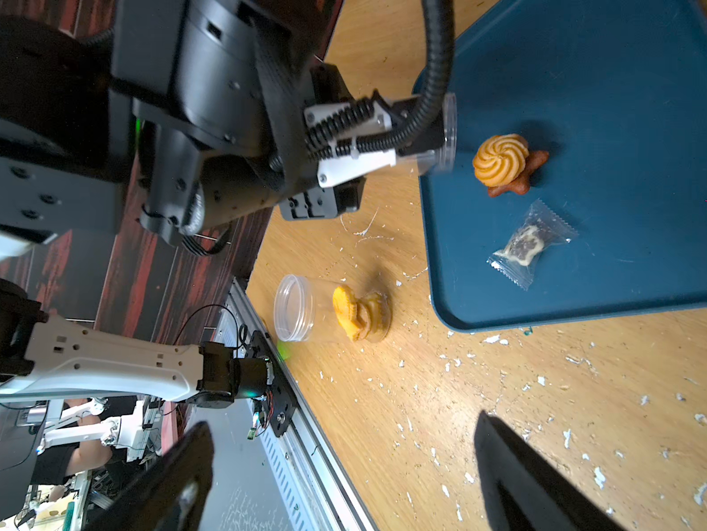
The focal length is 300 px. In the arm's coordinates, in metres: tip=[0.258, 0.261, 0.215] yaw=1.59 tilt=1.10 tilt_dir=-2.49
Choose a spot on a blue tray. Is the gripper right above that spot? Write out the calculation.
Blue tray: pixel (648, 117)
Where the gripper would land: (552, 405)
Error right in the image ≈ 0.095 m
Error up in the image ≈ 0.179 m
Image right, in the arm's axes = (cos(yaw), sin(yaw)) = (cos(1.59), sin(1.59)) = (-0.019, 1.000)
Image up, in the arm's axes = (-sin(yaw), cos(yaw)) = (-1.000, -0.019)
Move = error right · image right + error up · image up = 0.095 · (-0.019, 1.000) + 0.179 · (-1.000, -0.019) = (-0.181, 0.092) m
Target = tip + move = (0.258, 0.261) + (-0.181, 0.092) = (0.077, 0.353) m
Length of the move = √((-0.181)² + 0.092²) = 0.203 m
Lined up (within 0.02 m)? 0.203 ≥ 0.02, so no
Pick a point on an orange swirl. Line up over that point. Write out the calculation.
Orange swirl: pixel (501, 157)
Where the gripper would land: (552, 405)
Error right in the image ≈ 0.014 m, after correcting for the viewing angle (in raw pixels, the point is left of the landing spot)
Error up in the image ≈ 0.172 m
Image right, in the arm's axes = (cos(yaw), sin(yaw)) = (cos(1.59), sin(1.59)) = (-0.019, 1.000)
Image up, in the arm's axes = (-sin(yaw), cos(yaw)) = (-1.000, -0.019)
Move = error right · image right + error up · image up = 0.014 · (-0.019, 1.000) + 0.172 · (-1.000, -0.019) = (-0.172, 0.011) m
Target = tip + move = (0.258, 0.261) + (-0.172, 0.011) = (0.086, 0.272) m
Length of the move = √((-0.172)² + 0.011²) = 0.172 m
Lined up before the move (within 0.02 m)? 0.172 ≥ 0.02, so no
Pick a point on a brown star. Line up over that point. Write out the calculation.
Brown star: pixel (532, 168)
Where the gripper would land: (552, 405)
Error right in the image ≈ 0.026 m, after correcting for the viewing angle (in raw pixels, the point is left of the landing spot)
Error up in the image ≈ 0.171 m
Image right, in the arm's axes = (cos(yaw), sin(yaw)) = (cos(1.59), sin(1.59)) = (-0.019, 1.000)
Image up, in the arm's axes = (-sin(yaw), cos(yaw)) = (-1.000, -0.019)
Move = error right · image right + error up · image up = 0.026 · (-0.019, 1.000) + 0.171 · (-1.000, -0.019) = (-0.171, 0.023) m
Target = tip + move = (0.258, 0.261) + (-0.171, 0.023) = (0.087, 0.284) m
Length of the move = √((-0.171)² + 0.023²) = 0.173 m
Lined up before the move (within 0.02 m)? 0.173 ≥ 0.02, so no
